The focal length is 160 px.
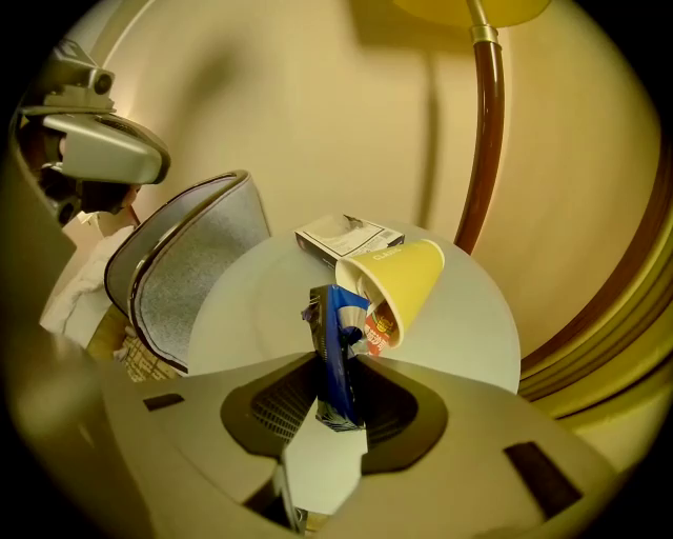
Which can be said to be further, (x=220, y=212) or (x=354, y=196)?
(x=354, y=196)

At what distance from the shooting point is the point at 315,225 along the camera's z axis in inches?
13.30

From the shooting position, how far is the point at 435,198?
562 millimetres

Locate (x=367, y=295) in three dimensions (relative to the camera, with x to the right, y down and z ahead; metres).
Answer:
(0.031, 0.025, 0.165)

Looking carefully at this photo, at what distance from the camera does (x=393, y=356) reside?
153mm

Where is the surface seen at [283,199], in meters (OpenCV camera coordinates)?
(-0.245, -0.324, 0.654)

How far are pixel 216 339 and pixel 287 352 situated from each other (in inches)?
4.30

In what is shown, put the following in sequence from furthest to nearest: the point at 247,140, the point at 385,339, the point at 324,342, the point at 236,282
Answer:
the point at 247,140
the point at 236,282
the point at 385,339
the point at 324,342

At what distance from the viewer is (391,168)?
520 mm

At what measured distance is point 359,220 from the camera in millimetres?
295

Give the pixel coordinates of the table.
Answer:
(473,326)

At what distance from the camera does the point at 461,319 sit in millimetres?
169

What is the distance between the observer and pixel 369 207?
2.100 feet

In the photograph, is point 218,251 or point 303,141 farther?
point 303,141

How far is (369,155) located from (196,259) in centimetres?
62.6

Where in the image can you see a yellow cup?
[405,276]

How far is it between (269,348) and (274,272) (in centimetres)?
13.6

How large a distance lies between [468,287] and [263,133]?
2.584 ft

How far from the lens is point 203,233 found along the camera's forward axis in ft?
0.978

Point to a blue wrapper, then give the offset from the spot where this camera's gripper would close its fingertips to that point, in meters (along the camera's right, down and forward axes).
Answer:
[333, 320], offset (0.004, -0.020, -0.003)
